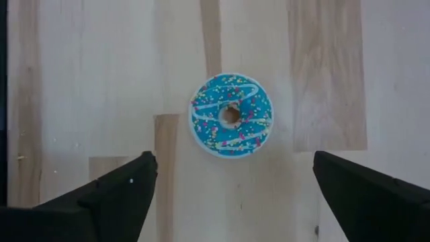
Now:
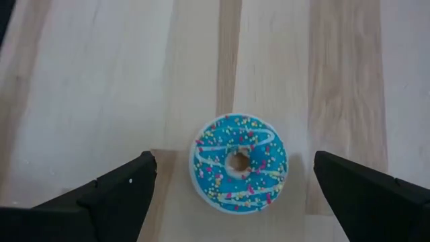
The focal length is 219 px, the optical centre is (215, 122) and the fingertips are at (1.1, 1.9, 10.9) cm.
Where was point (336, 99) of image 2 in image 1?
[317, 49]
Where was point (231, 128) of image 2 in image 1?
[219, 86]
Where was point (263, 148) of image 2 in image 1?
[249, 100]
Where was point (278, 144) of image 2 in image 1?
[262, 95]
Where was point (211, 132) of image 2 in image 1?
[203, 92]
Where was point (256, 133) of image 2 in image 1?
[241, 88]
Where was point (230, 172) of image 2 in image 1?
[224, 124]
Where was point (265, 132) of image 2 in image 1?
[249, 86]
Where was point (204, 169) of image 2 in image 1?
[201, 125]
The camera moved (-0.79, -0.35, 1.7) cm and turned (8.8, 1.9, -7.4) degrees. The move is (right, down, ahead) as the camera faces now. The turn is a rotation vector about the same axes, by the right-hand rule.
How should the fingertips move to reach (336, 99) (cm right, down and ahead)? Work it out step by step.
In image 1: (317, 49)
Lens distortion: small
Corrected for the turn = (317, 49) rotated by (-8.8, -1.9, 7.4) degrees = (311, 98)
Shift in x = 311 − 336 = -25 px
Pixels from centre = 311 − 215 = 96 px
Depth = (focal length × move right − pixels from centre × move ahead) ÷ shift = (219 × (-0.79) − 96 × 1.7) ÷ (-25) = (-173.01 − 163.2) ÷ (-25) = -336.21 ÷ (-25) = 13.4 cm
Right of the camera = (x − centre x) × depth ÷ focal length = (336 − 215) × 13.4 ÷ 219 = 7.4 cm
Down from the camera = (y − centre y) × depth ÷ focal length = (99 − 122) × 13.4 ÷ 219 = -1.4 cm
Offset = (right, down, depth) − fingertips = (7.4, -1.4, 13.4) − (1.1, 1.9, 10.9) = (6.3, -3.3, 2.5) cm
If I closed now, would that point be between the fingertips? no
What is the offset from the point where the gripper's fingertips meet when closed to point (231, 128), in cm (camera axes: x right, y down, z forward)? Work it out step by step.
In image 1: (219, 86)
Lens distortion: small
Corrected for the turn = (219, 86) rotated by (-8.8, -1.9, 7.4) degrees = (214, 120)
Shift in x = 214 − 231 = -17 px
Pixels from centre = 214 − 215 = -1 px
Depth = (focal length × move right − pixels from centre × move ahead) ÷ shift = (219 × (-0.79) − (-1) × 1.7) ÷ (-17) = (-173.01 − (-1.7)) ÷ (-17) = -171.31 ÷ (-17) = 10.1 cm
Right of the camera = (x − centre x) × depth ÷ focal length = (231 − 215) × 10.1 ÷ 219 = 0.7 cm
Down from the camera = (y − centre y) × depth ÷ focal length = (128 − 122) × 10.1 ÷ 219 = 0.3 cm
Offset = (right, down, depth) − fingertips = (0.7, 0.3, 10.1) − (1.1, 1.9, 10.9) = (-0.4, -1.6, -0.8) cm
If I closed now, would that point be between the fingertips? maybe
